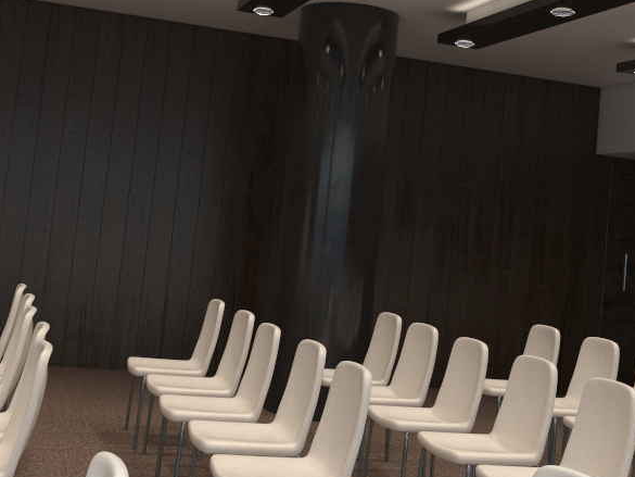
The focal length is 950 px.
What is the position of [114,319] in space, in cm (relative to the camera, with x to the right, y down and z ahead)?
(-180, 72, 842)

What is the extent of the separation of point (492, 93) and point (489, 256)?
162cm

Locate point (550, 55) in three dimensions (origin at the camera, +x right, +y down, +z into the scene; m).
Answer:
(2.08, -1.63, 8.53)

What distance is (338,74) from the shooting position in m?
7.18

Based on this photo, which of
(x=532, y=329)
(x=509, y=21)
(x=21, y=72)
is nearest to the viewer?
(x=509, y=21)

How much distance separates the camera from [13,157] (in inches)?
318

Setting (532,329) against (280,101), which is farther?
(280,101)

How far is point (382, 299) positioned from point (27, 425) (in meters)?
6.16

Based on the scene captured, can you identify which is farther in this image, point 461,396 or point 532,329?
point 532,329

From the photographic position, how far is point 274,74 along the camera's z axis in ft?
28.9

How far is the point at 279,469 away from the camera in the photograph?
3.87 meters

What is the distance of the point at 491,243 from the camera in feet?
31.5

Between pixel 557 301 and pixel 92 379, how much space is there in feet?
15.5

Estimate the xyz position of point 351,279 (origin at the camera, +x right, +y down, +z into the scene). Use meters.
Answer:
(0.25, 0.30, 7.25)

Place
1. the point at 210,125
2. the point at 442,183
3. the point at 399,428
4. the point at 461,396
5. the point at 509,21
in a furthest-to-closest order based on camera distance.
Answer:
the point at 442,183, the point at 210,125, the point at 509,21, the point at 461,396, the point at 399,428

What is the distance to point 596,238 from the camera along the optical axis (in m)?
9.98

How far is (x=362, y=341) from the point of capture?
737 cm

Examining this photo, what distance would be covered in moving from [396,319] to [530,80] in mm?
4237

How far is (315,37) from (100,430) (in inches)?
130

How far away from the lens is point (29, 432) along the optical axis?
339 centimetres

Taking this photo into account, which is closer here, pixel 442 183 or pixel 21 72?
pixel 21 72

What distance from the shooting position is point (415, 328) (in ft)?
20.0

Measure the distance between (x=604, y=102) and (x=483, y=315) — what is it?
253 centimetres
